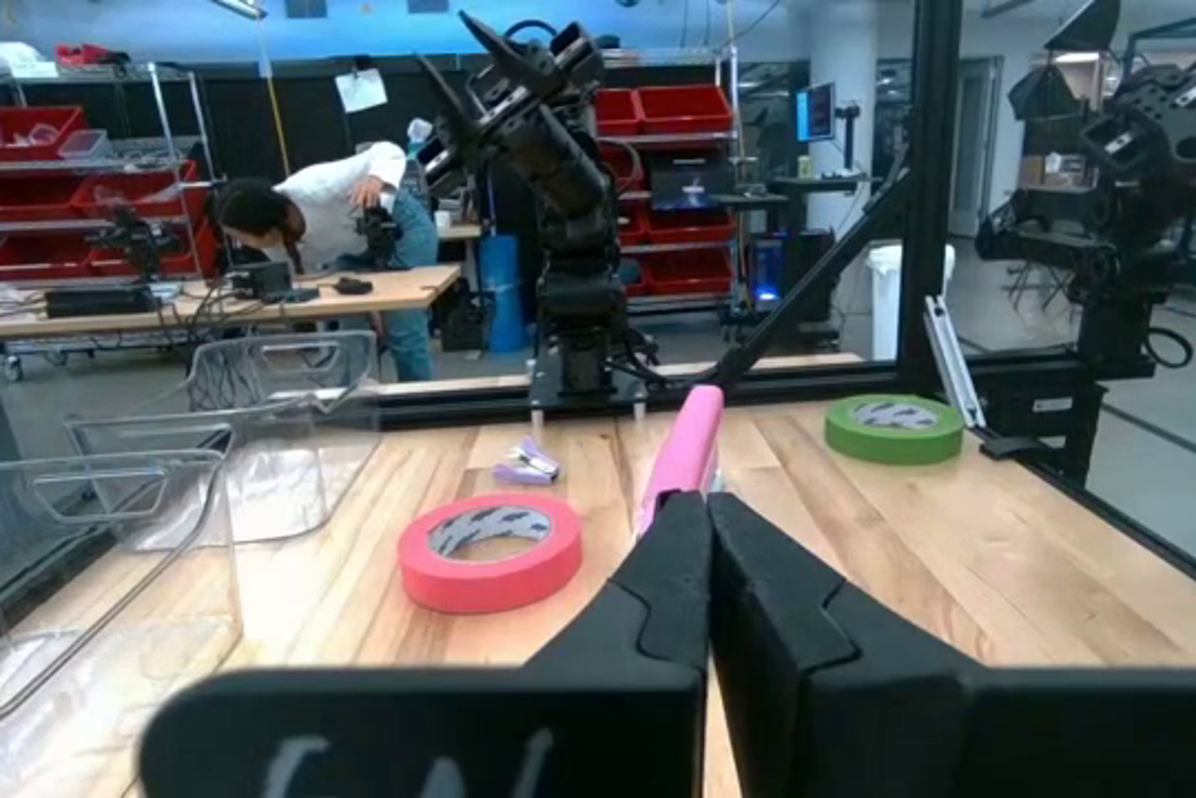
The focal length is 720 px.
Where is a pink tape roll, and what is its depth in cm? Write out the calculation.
Position in the image: (452, 586)
Edge pixels: (399, 567), (579, 541)
Apparent size = √((579 - 399)² + (567 - 541)²) = 182 px
Physical size ≈ 11.2 cm
Distance = focal length × physical size / apparent size = 720 × 11.2 / 182 = 44.3 cm
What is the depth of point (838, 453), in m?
0.643
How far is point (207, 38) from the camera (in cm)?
453.3
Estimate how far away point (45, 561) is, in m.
0.486
